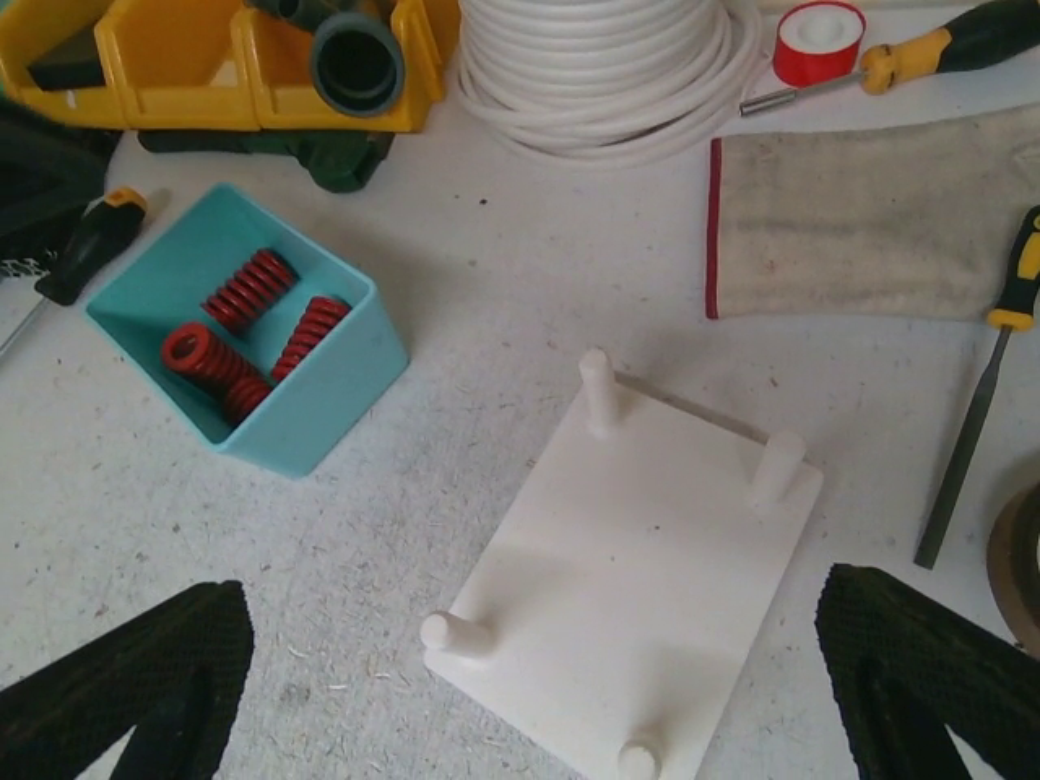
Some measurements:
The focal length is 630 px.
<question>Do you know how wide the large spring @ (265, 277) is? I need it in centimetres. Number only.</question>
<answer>2.8</answer>
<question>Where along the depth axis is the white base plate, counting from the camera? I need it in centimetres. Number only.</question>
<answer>27.6</answer>
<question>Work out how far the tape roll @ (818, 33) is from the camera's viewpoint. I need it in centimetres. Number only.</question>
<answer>38.8</answer>
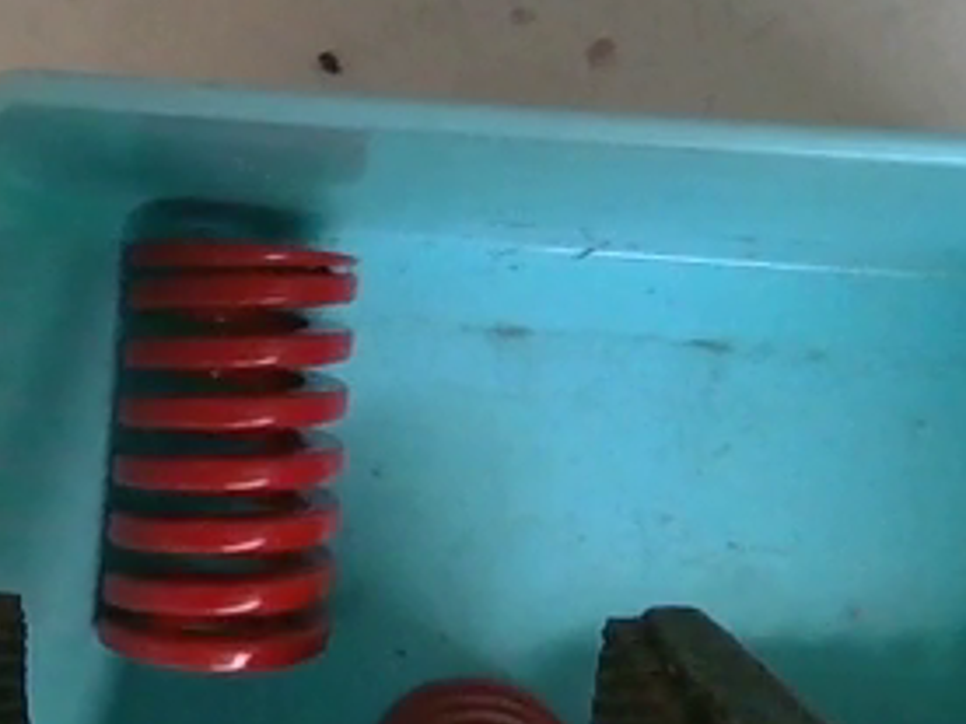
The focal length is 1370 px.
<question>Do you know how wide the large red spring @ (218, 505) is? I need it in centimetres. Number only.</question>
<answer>2.7</answer>
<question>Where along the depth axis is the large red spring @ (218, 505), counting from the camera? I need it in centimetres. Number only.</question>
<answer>16.3</answer>
